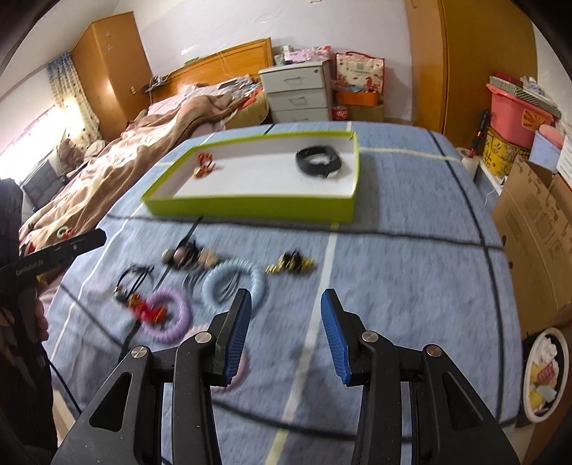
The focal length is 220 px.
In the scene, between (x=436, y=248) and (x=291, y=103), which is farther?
(x=291, y=103)

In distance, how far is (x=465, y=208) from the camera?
179 millimetres

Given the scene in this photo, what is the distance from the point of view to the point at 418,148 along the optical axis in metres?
0.269

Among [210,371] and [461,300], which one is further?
[461,300]

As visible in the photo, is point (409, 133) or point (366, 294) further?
point (409, 133)

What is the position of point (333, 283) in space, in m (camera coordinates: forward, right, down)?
(0.163, 0.037, 0.033)

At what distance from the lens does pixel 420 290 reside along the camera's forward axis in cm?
14.0

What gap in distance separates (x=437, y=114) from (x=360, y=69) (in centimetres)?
71.1

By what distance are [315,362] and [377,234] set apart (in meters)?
0.120

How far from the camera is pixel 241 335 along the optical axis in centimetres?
8.9

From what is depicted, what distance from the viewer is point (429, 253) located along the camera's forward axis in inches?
6.21

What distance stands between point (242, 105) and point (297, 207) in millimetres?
1223

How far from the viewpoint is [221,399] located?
116 mm

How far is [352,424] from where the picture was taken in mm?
93

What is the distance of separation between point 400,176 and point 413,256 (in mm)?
119

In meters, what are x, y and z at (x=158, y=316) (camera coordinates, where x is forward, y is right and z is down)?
(0.160, -0.108, 0.065)

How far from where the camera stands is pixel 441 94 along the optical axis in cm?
60.9
